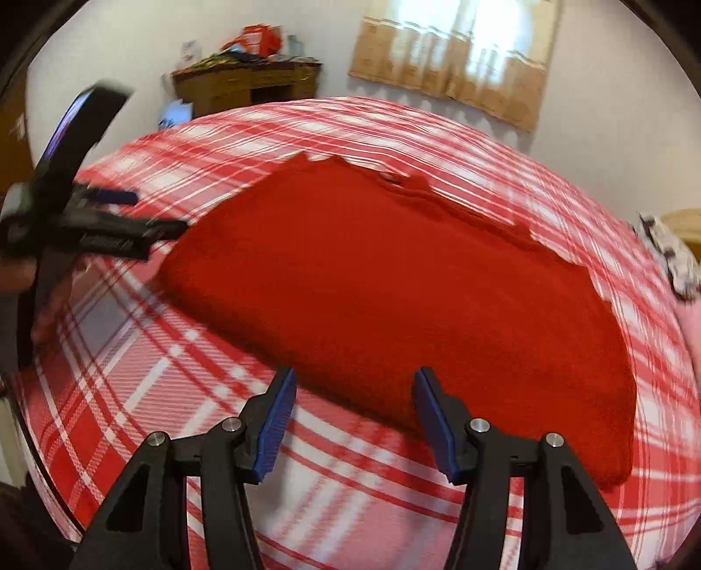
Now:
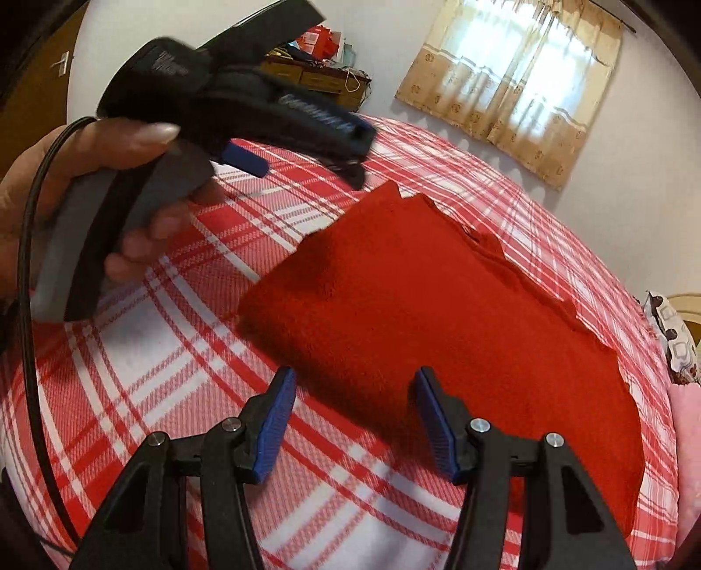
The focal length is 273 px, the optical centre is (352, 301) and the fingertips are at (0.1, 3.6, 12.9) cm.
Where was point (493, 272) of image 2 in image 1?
[418, 210]
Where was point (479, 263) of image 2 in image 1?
[400, 205]
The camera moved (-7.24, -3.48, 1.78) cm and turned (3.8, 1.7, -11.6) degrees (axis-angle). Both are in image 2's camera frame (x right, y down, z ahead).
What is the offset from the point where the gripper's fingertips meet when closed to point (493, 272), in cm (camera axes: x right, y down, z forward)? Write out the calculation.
Match in image 1: (418, 210)
Lens distortion: too large to triangulate
Estimated depth ≈ 23.7 cm
Right of the camera ≈ 13.7 cm
Down from the camera ≈ -2.8 cm
From the fingertips = (right, down, depth) - fingertips = (13.7, -2.8, 23.7) - (0.1, 3.6, 12.9) = (13.6, -6.4, 10.8) cm
Between the fingers? no
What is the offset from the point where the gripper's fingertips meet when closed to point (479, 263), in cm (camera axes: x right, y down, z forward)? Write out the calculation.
Match in image 1: (400, 205)
Lens distortion: too large to triangulate
Estimated depth ≈ 23.3 cm
Right of the camera ≈ 11.8 cm
Down from the camera ≈ -3.5 cm
From the fingertips = (right, down, depth) - fingertips = (11.8, -3.5, 23.3) - (0.1, 3.6, 12.9) = (11.7, -7.1, 10.4) cm
Between the fingers? no
